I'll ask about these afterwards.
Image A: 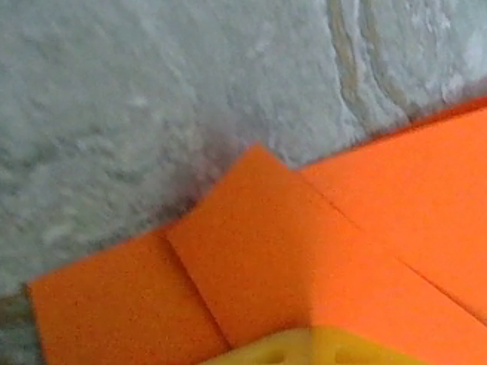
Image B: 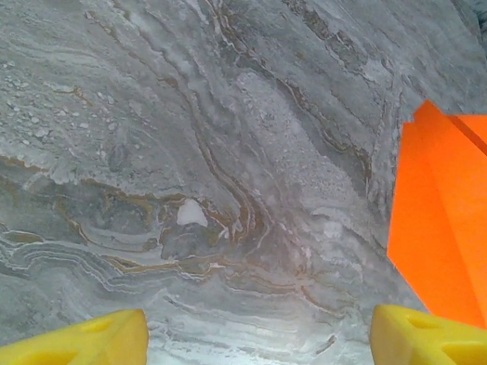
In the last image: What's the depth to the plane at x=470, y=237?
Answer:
Depth: 225 mm.
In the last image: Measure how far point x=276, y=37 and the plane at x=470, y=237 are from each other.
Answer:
222 mm or so.
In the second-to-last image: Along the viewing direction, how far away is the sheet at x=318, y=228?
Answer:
Depth: 86 mm.
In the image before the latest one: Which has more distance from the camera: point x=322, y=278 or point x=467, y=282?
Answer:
That would be point x=467, y=282.
